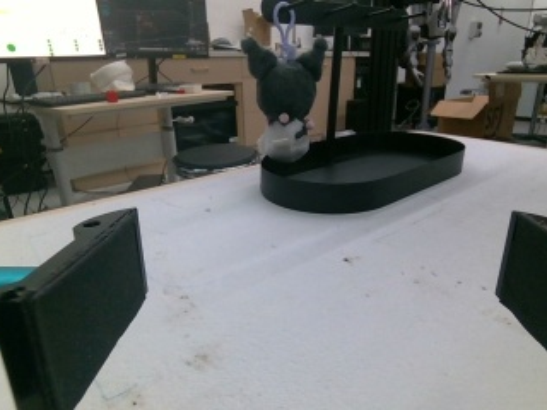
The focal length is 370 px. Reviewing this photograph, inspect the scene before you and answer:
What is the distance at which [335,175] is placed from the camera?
447mm

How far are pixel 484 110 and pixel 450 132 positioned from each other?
0.794 feet

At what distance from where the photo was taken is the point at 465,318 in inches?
7.80

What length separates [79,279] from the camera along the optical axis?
0.070 m

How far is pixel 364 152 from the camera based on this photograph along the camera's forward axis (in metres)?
0.541

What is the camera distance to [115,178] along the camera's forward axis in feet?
7.731

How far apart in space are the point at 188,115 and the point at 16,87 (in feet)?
4.002

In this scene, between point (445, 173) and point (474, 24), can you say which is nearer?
point (445, 173)

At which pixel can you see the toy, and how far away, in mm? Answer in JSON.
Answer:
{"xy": [289, 94], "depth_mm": 367}

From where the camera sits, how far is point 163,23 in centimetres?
176.8

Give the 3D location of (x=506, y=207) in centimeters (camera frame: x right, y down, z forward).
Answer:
(22.1, 0.2, 34.3)

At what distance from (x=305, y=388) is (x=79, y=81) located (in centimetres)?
199.5

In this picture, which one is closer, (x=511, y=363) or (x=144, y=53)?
(x=511, y=363)

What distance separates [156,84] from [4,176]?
119.9 centimetres

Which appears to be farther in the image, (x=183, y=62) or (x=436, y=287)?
(x=183, y=62)

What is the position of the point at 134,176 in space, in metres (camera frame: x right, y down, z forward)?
(-0.912, -0.185, 2.448)

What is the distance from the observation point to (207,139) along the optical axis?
2792mm

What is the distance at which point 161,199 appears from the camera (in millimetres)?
387
